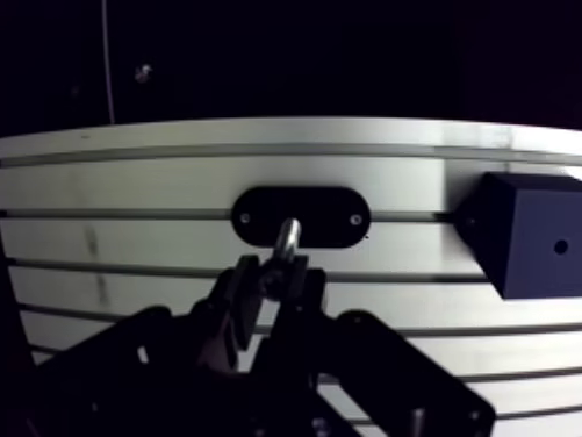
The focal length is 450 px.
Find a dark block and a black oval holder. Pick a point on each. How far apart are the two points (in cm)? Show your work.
Dark block: pixel (532, 217), depth ~ 26.4 cm
Black oval holder: pixel (329, 208), depth ~ 32.3 cm
Difference in the image plane ~ 13.0 cm
Depth difference = 32.3 - 26.4 = 5.9 cm
Straight-line distance = sqrt(difference in the image plane**2 + depth difference**2) = sqrt(13.0**2 + 5.9**2) = 14.3 cm
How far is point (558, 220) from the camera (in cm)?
26.4
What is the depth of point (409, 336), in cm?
36.9
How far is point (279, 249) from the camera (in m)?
0.182
